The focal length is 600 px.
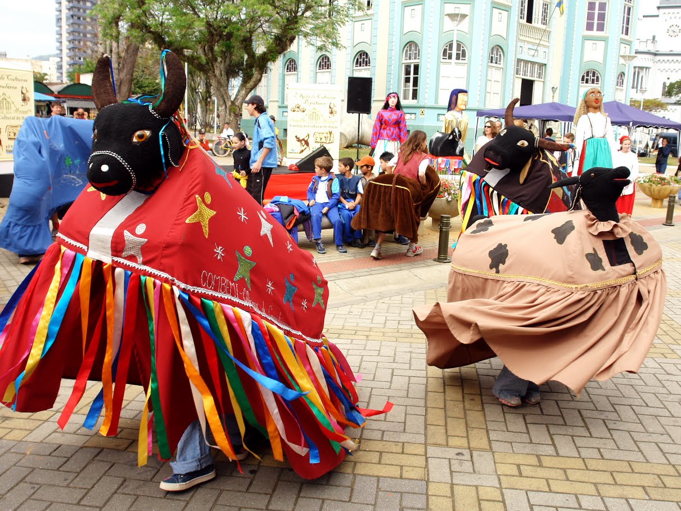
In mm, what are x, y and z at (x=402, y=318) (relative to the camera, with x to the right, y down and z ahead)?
(595, 600, 5731)

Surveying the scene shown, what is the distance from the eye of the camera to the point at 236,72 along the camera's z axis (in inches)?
1248

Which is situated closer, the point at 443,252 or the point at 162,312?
the point at 162,312

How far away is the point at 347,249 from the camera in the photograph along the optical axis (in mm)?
8595

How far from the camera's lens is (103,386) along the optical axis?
2.78 m

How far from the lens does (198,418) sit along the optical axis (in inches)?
113

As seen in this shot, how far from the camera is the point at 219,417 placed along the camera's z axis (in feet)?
8.95

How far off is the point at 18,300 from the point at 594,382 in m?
3.85

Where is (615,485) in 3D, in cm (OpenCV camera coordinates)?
(143, 119, 309)

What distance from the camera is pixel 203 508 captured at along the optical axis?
284 cm

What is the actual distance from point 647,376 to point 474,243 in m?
1.92

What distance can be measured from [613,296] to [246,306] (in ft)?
6.90

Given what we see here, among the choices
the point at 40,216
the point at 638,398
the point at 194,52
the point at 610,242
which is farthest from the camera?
the point at 194,52

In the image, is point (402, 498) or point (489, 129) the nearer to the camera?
point (402, 498)

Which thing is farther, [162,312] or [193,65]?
[193,65]

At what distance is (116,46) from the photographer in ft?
91.9

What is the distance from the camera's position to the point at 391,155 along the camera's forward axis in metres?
9.44

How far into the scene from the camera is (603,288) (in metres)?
3.40

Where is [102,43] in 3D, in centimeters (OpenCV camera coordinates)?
(-1126, -1006, 2847)

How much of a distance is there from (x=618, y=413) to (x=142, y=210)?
3236 millimetres

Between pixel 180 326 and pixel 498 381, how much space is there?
91.9 inches

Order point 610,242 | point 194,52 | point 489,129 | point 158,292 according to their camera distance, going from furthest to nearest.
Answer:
point 194,52
point 489,129
point 610,242
point 158,292

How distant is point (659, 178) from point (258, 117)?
10.7 m
